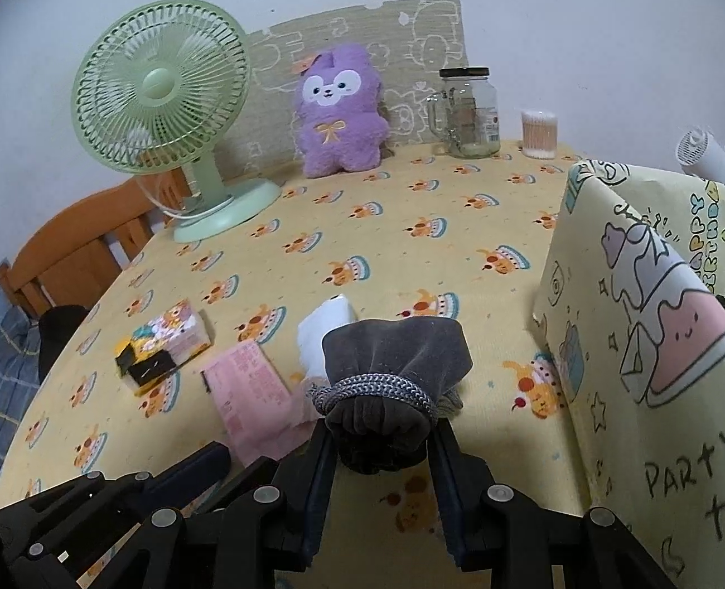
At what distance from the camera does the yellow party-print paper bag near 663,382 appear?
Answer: 2 inches
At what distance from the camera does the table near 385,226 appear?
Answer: 13 inches
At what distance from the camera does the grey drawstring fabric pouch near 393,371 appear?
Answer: 4 inches
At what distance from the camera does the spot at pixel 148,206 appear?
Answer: 24 inches
